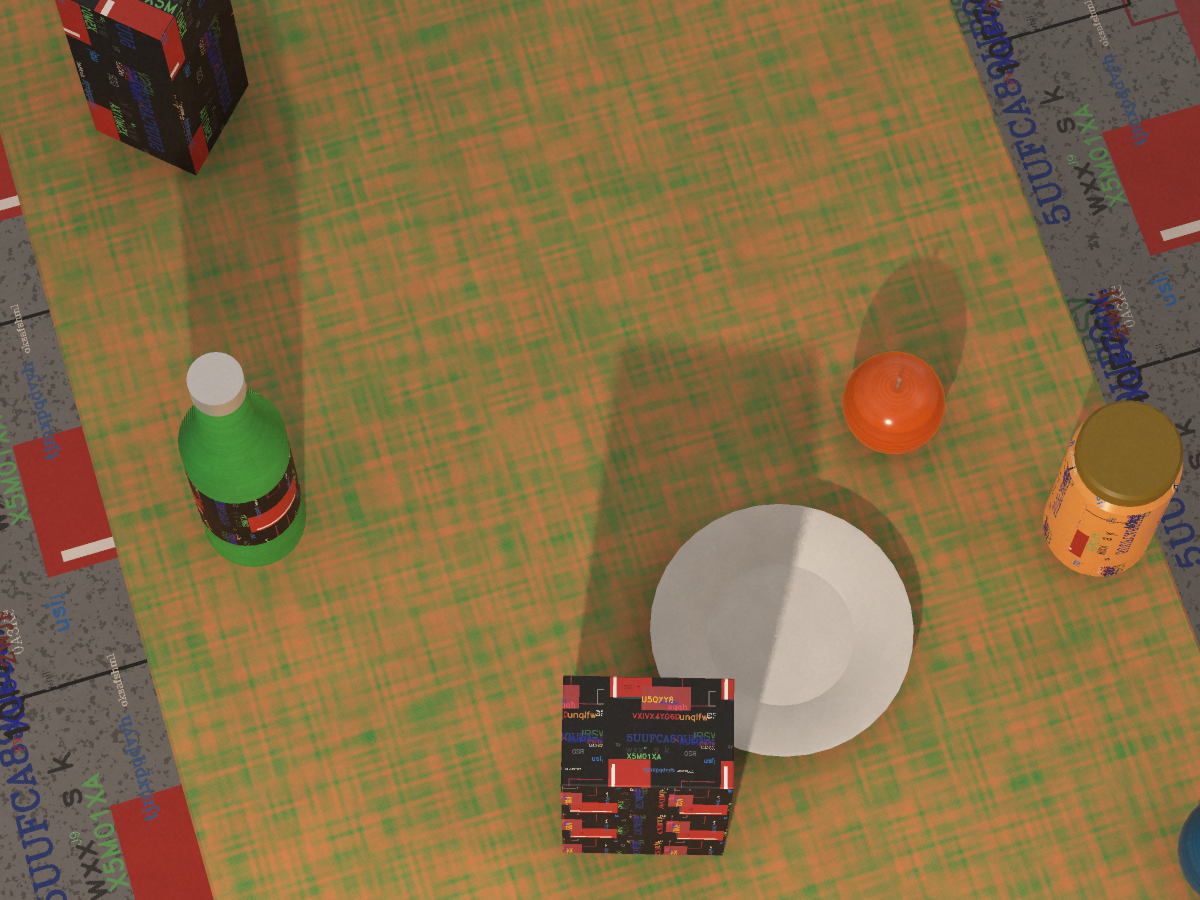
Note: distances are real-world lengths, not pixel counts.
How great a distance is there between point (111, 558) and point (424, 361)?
2.762 ft

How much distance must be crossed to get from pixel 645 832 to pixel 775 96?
1.599ft

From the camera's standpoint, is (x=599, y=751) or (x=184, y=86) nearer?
(x=599, y=751)

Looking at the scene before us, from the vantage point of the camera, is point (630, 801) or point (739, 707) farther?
point (739, 707)

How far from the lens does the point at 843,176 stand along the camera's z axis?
82.66 inches

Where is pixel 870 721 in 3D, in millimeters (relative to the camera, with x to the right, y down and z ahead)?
(155, 156, 1967)

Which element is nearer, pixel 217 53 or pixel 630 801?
pixel 630 801

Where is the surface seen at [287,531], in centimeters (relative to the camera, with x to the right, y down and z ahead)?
(-18.1, 4.7, 198.4)

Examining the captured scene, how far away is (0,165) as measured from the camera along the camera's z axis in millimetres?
2951

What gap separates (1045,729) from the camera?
1.982m

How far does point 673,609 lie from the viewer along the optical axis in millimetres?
1992

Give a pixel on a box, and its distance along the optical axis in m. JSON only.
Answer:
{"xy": [646, 764], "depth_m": 1.813}

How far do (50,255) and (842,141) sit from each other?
0.488 meters

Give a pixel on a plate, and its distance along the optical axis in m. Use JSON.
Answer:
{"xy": [786, 625], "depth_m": 1.998}

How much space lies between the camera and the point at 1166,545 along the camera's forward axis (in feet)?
9.313

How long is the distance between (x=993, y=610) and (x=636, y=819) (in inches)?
10.60

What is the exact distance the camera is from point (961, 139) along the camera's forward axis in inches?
83.00

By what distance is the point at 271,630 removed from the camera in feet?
6.563

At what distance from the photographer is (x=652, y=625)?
1.985 meters
